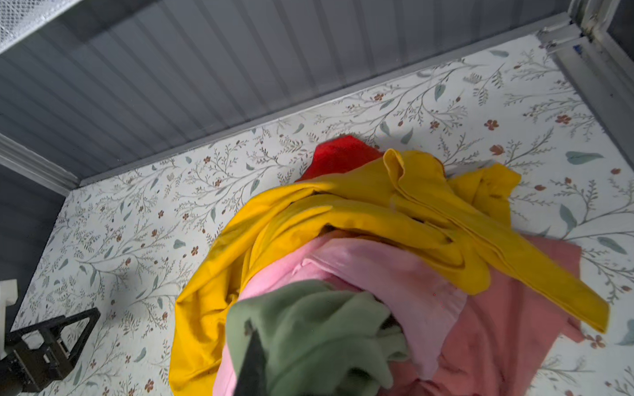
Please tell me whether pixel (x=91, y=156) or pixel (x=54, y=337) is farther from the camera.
Pixel (x=91, y=156) sits farther back.
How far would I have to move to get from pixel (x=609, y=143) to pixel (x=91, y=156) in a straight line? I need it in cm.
Approximately 100.6 centimeters.
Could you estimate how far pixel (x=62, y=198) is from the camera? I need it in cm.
It's about 78.3 centimeters away.
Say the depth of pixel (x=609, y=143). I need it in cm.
I'd say 39.4 centimeters.
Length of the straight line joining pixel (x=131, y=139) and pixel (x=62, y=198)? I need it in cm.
roughly 33.0 centimeters
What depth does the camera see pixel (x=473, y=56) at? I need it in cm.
Estimated at 50.5 centimeters.
